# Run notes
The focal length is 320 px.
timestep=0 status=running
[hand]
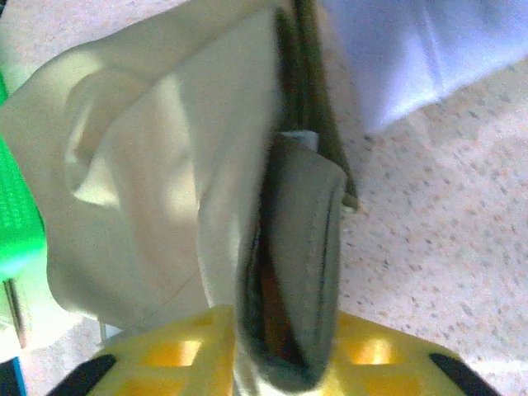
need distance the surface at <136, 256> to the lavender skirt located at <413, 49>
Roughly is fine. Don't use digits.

Eleven inches

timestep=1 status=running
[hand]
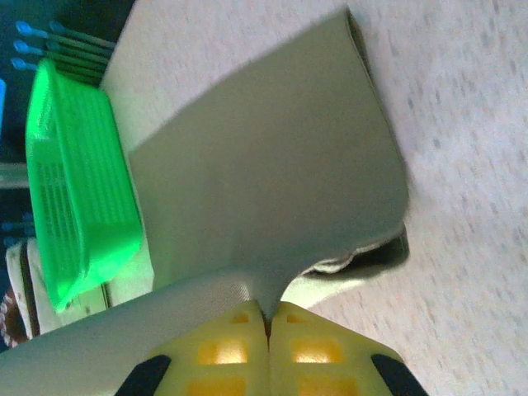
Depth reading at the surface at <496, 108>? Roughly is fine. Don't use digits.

Seven inches

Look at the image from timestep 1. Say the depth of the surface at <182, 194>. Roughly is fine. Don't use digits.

Sixteen inches

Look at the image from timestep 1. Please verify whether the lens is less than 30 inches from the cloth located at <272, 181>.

Yes

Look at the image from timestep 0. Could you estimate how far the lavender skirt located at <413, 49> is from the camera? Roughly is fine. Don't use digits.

Three inches

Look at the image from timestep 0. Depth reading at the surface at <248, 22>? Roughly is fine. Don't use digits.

Seven inches

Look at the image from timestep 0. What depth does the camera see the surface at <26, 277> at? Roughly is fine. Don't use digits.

Twenty-one inches

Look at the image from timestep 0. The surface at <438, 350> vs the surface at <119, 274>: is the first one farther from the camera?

No

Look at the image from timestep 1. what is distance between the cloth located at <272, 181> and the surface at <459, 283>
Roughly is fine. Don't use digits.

Six inches

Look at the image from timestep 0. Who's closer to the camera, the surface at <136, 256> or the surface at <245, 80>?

The surface at <245, 80>

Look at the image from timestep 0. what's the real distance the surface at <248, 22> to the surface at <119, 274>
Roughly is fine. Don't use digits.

Ten inches

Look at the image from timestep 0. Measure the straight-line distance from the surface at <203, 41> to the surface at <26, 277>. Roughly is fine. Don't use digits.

Twenty-one inches

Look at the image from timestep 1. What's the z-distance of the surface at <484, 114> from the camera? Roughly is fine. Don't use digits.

Seven inches

